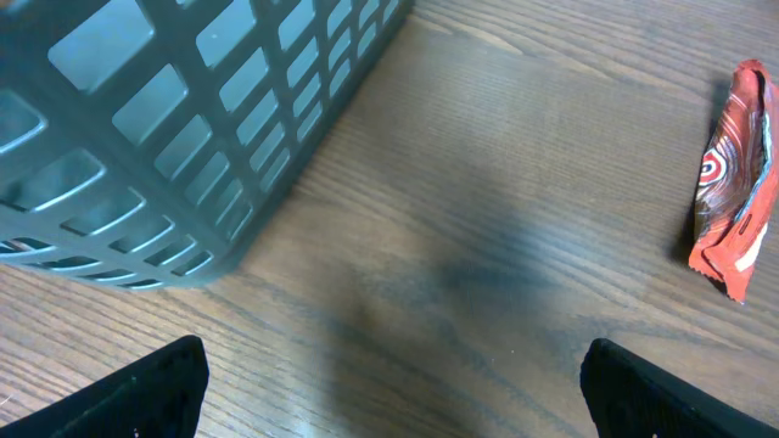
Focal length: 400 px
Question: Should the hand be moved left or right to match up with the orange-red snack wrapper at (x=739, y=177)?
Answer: Right.

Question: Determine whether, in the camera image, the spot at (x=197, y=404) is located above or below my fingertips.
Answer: Below.

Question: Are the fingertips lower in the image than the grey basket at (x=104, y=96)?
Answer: Yes.

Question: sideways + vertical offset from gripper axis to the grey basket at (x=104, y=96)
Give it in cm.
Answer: 7.0 cm left and 5.7 cm up.

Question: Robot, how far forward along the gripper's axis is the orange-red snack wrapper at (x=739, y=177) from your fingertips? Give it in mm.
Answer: About 157 mm.

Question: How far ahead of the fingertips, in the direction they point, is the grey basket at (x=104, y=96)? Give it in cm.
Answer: About 2.9 cm.

